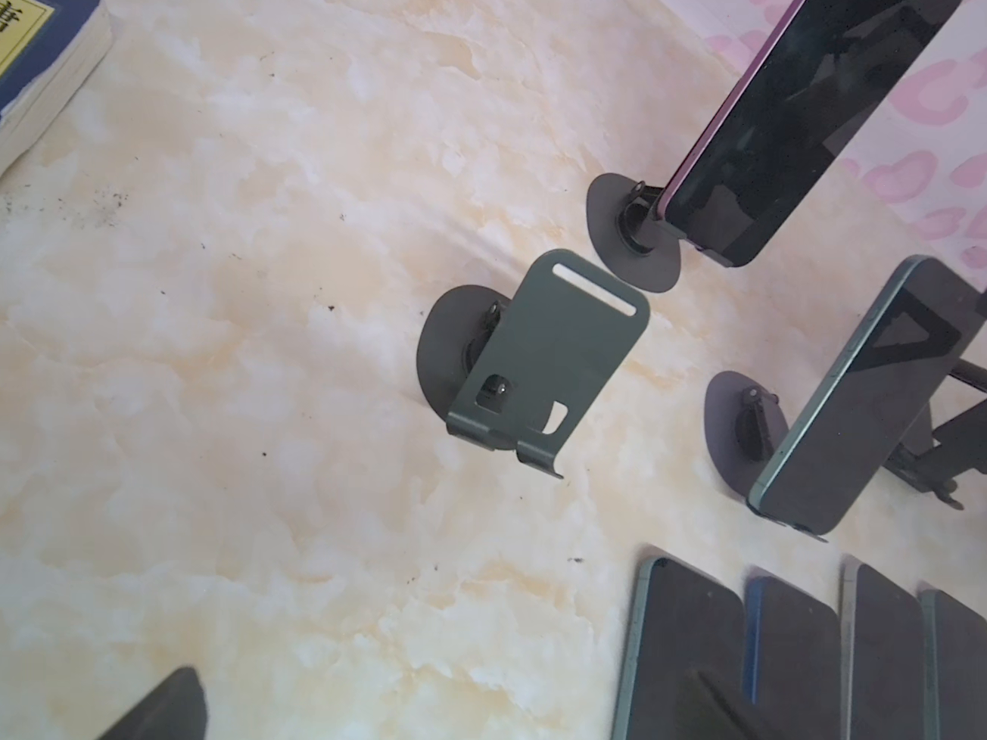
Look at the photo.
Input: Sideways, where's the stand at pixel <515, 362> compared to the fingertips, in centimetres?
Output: right 3.5
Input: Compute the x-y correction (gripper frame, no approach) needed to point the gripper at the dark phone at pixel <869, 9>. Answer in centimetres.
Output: right 20.4, up 13.7
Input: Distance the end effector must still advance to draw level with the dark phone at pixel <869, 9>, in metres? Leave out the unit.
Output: 0.224
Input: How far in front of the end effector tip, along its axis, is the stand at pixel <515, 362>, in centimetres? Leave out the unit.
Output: 13.6
